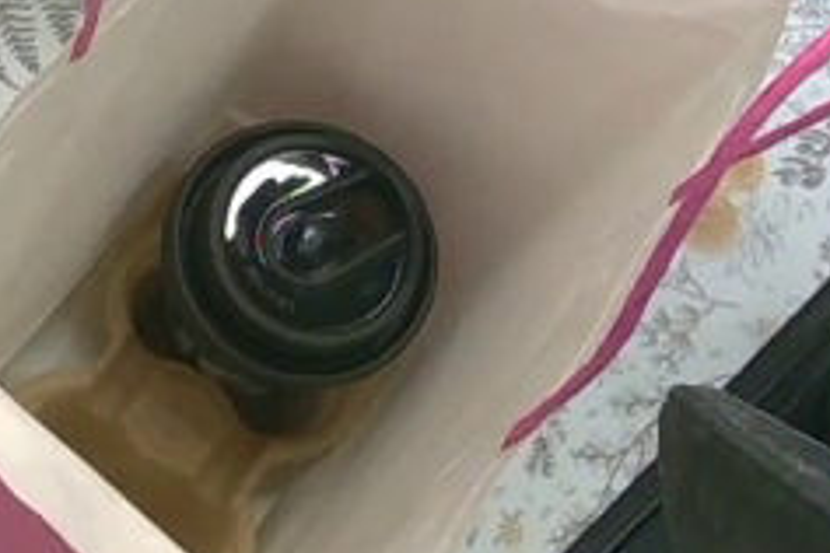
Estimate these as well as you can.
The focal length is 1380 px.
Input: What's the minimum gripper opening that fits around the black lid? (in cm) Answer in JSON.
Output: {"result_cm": 8.6}
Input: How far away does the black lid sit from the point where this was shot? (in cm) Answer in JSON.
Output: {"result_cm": 42.8}
